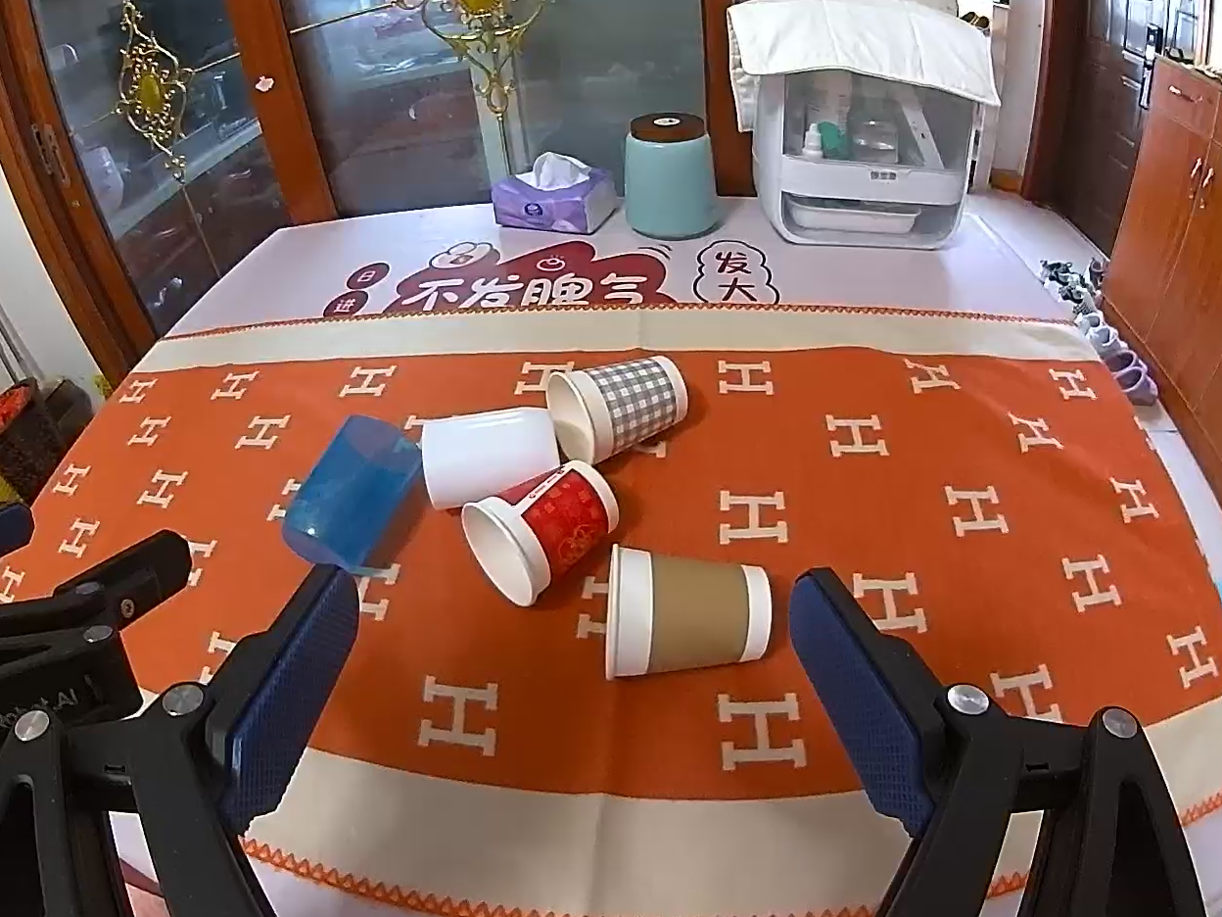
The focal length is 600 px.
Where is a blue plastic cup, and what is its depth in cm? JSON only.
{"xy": [350, 496], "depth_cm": 39.4}
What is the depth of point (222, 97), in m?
0.833
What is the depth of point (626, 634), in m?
0.291
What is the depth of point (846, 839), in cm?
23.7
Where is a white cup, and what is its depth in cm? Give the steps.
Location: (490, 454)
Endpoints: (423, 467), (558, 446)
Size in pixels = √((558 - 423)² + (467 - 446)²) = 137 px
True size ≈ 9.5 cm
Distance from the camera = focal length × true size / size in pixels = 600 × 9.5 / 137 = 41.6 cm
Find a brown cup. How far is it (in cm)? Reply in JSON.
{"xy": [690, 613], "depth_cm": 29.6}
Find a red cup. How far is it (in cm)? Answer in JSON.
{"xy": [543, 530], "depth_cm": 34.6}
